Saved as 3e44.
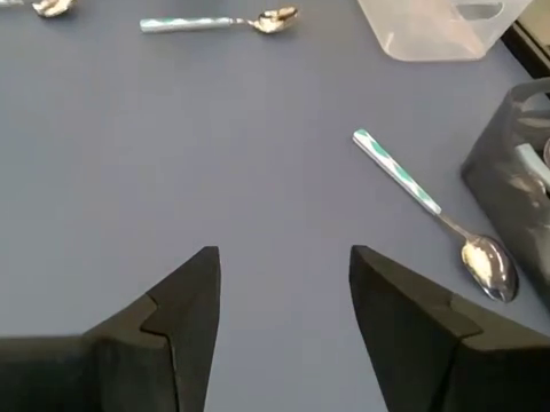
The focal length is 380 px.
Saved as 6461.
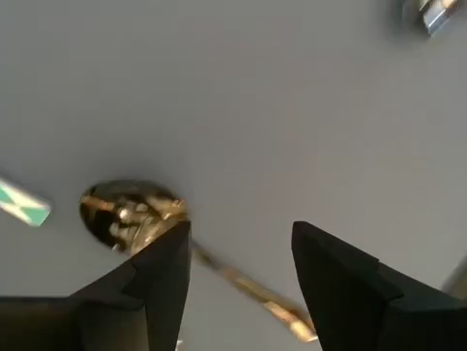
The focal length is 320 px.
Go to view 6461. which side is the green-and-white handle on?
left
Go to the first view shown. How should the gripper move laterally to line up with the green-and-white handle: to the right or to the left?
right
